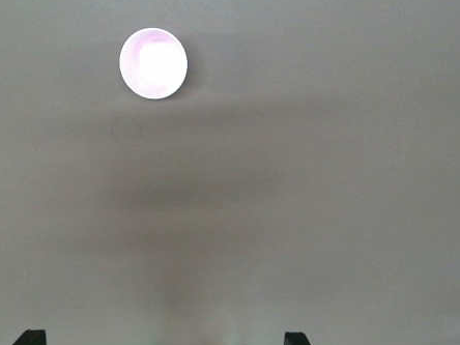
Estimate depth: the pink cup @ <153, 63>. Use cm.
Roughly 50.3 cm.
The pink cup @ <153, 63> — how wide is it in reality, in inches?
Probably around 3.2 in.
